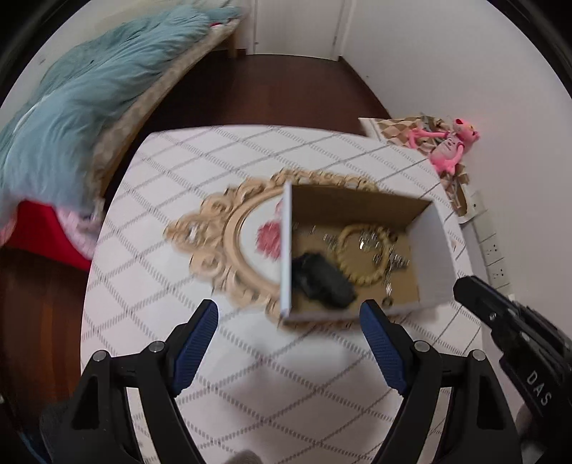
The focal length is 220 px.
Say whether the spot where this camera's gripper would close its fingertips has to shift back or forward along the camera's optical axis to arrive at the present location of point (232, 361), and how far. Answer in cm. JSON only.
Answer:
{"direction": "forward", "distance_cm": 6.2}

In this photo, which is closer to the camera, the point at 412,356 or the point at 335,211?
the point at 412,356

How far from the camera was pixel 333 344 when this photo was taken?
209mm

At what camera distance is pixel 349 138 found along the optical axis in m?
0.35

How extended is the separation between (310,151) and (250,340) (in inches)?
11.08

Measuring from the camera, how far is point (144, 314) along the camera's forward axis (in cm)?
19.9

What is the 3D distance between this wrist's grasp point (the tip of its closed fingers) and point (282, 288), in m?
0.03

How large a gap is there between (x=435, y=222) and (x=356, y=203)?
0.327 ft

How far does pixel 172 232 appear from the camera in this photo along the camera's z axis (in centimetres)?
24.5

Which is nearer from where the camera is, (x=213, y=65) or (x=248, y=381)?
(x=248, y=381)

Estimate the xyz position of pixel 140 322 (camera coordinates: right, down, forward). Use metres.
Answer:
(-0.165, 0.089, 0.194)

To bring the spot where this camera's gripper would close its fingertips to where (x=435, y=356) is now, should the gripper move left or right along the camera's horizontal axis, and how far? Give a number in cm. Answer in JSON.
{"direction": "right", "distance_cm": 5.9}

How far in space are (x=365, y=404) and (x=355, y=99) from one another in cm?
170.6

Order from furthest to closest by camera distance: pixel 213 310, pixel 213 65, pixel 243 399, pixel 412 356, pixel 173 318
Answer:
pixel 213 65 → pixel 173 318 → pixel 243 399 → pixel 213 310 → pixel 412 356

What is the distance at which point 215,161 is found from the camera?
29.9 centimetres

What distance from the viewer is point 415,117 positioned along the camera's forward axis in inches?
29.33

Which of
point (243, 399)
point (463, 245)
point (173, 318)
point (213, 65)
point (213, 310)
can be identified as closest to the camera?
point (213, 310)

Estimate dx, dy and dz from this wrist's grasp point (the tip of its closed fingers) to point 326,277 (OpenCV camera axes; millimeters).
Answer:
(34, -5, 54)

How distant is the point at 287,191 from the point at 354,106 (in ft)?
4.74

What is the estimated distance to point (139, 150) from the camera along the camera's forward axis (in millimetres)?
302

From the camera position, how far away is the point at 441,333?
21.9 centimetres

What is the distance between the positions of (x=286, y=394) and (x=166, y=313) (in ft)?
0.50

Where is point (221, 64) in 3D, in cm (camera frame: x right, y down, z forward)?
(-60.3, -162.9, 144.4)

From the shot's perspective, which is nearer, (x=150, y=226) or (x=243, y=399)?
(x=243, y=399)

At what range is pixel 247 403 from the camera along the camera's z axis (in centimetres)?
17.4

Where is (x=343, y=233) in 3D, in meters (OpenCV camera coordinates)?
(0.066, -0.010, 0.256)

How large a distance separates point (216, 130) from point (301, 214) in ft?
0.75
